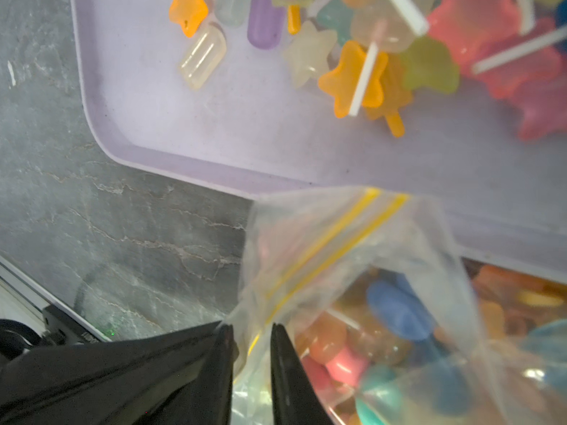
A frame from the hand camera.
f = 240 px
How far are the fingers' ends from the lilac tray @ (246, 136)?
3.3 inches
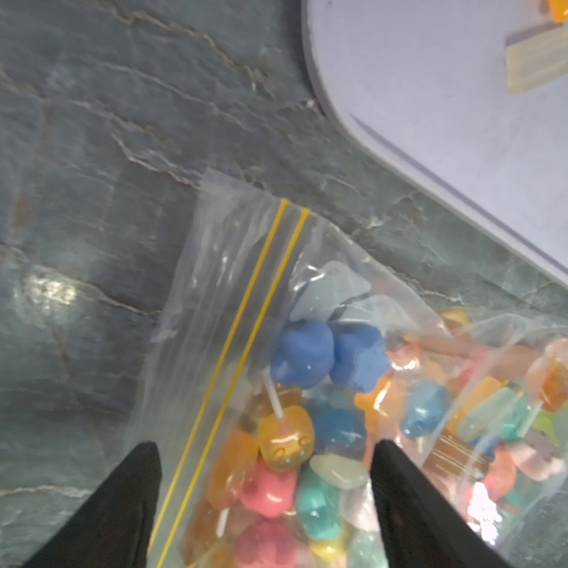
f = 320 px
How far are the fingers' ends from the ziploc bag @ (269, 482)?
1.0 inches
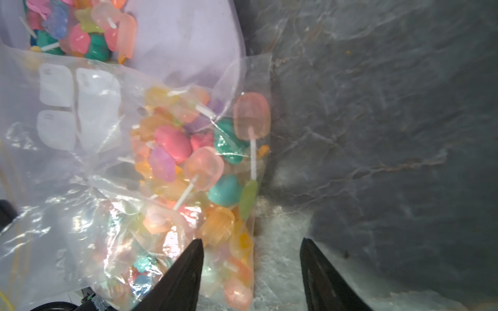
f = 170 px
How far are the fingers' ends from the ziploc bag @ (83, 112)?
5.7 inches
